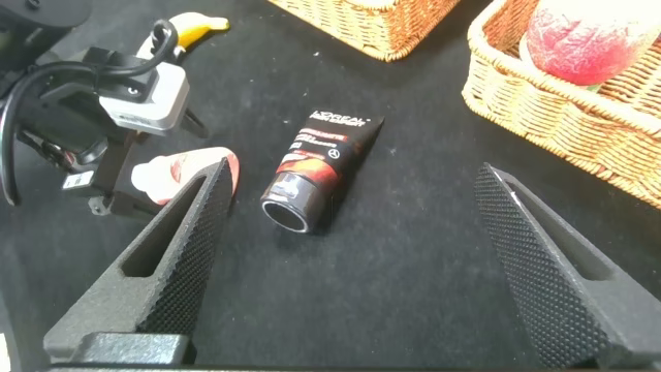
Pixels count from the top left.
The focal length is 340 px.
Of the tube located at column 321, row 164 and the spot at pixel column 239, row 49, which is a longer way from the camera?
[A] the spot at pixel column 239, row 49
[B] the tube located at column 321, row 164

[A]

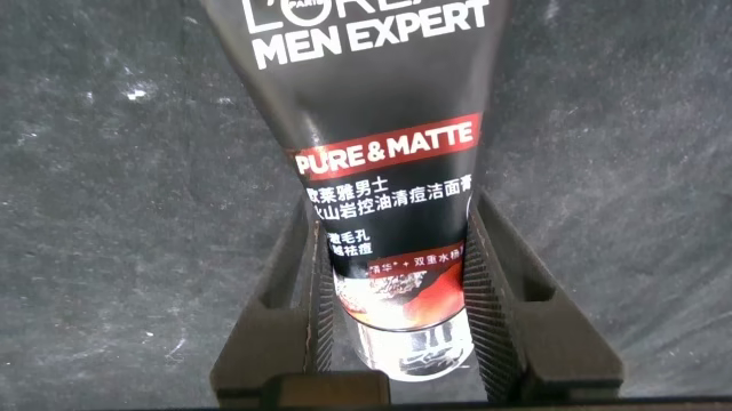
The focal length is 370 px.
Of the spot at pixel column 87, row 185 and the spot at pixel column 570, row 240, which is a longer way from the camera?
[A] the spot at pixel column 570, row 240
[B] the spot at pixel column 87, row 185

[A]

